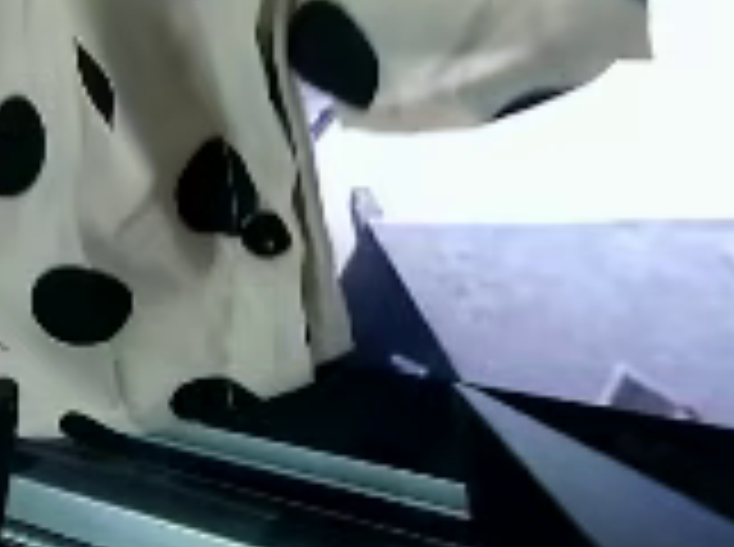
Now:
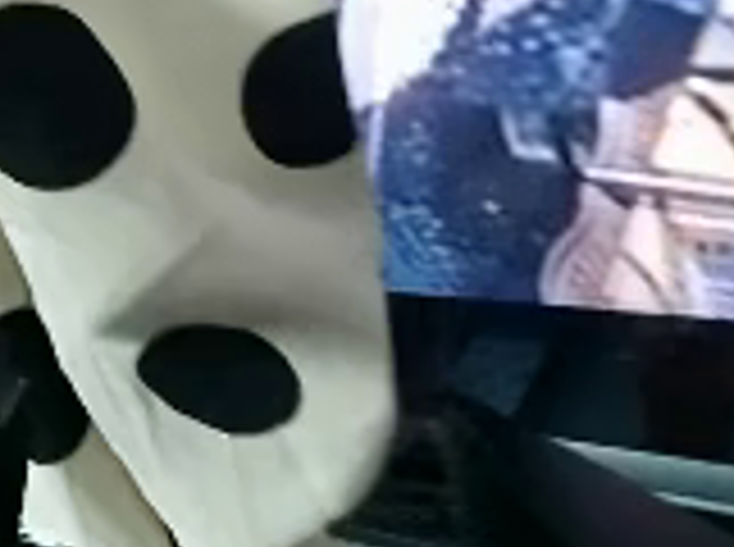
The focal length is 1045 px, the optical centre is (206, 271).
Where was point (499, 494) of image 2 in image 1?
on the gripper
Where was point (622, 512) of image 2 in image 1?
on the gripper
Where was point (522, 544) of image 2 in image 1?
on the gripper
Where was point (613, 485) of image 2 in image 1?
on the gripper
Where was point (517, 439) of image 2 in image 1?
on the gripper
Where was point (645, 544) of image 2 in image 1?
on the gripper
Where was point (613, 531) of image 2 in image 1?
on the gripper
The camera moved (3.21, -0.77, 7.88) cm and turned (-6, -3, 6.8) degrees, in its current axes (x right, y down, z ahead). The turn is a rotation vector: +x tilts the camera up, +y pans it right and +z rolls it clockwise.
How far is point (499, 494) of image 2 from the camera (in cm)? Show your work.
Match in image 1: it moves with the camera, so can't triangulate
Depth ≈ 13.2 cm
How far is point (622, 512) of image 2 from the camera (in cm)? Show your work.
Match in image 1: it moves with the camera, so can't triangulate
Depth ≈ 11.2 cm
